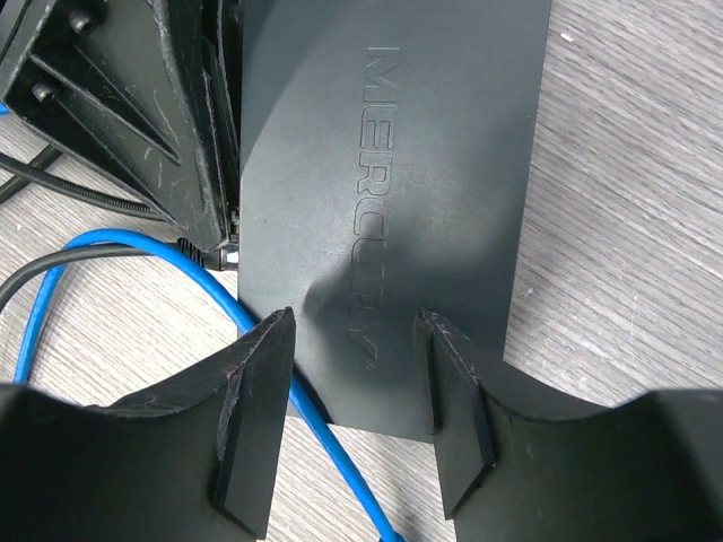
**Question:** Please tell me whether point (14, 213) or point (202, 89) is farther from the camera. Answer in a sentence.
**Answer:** It would be point (14, 213).

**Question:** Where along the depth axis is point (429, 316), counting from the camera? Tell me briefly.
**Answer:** Roughly 14.1 cm.

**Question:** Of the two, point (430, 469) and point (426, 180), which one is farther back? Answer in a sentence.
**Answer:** The more distant is point (430, 469).

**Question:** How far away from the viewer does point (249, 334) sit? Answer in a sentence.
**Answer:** I'd estimate 12.1 cm.

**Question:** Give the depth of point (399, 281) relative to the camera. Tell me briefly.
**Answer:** Maybe 15.2 cm.

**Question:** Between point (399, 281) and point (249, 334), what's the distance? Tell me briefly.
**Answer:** ~5.5 cm

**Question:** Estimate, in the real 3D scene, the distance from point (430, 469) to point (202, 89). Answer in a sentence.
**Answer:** It's about 16.9 cm.

